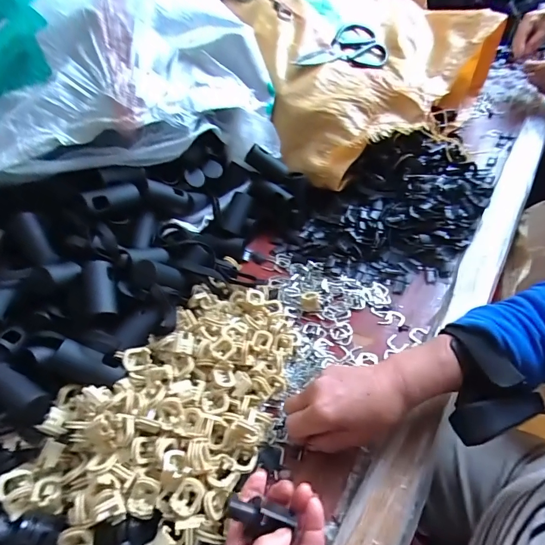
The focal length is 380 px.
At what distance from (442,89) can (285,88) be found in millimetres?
277

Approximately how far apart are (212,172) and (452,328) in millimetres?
384

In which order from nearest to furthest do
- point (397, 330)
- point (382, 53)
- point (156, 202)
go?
point (397, 330)
point (156, 202)
point (382, 53)

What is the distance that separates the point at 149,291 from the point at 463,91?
756mm

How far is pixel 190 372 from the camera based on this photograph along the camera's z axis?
14.67 inches

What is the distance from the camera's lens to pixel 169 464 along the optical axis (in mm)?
322

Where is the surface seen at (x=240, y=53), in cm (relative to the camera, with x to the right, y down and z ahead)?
(-4.5, -30.3, 52.1)

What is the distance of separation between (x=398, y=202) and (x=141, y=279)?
0.365 m

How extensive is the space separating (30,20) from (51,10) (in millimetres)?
27

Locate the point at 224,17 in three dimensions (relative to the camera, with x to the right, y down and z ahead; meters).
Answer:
(-0.066, -0.354, 0.524)

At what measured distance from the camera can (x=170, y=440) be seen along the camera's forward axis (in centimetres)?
33.2

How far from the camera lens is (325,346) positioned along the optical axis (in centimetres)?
42.9

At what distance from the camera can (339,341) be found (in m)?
0.433

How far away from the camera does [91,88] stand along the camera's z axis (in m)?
0.436

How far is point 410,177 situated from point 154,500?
0.520 meters

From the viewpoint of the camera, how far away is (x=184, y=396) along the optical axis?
34.7cm

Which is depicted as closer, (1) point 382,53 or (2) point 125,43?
(2) point 125,43

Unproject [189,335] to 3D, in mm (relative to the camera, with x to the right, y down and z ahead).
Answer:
(-84, 64, 381)

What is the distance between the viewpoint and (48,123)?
433 millimetres

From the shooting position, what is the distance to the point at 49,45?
1.422 ft

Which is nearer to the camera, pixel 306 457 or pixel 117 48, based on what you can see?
pixel 306 457

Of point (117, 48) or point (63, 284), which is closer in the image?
point (63, 284)

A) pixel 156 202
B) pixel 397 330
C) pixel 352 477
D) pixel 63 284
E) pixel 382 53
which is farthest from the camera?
pixel 382 53
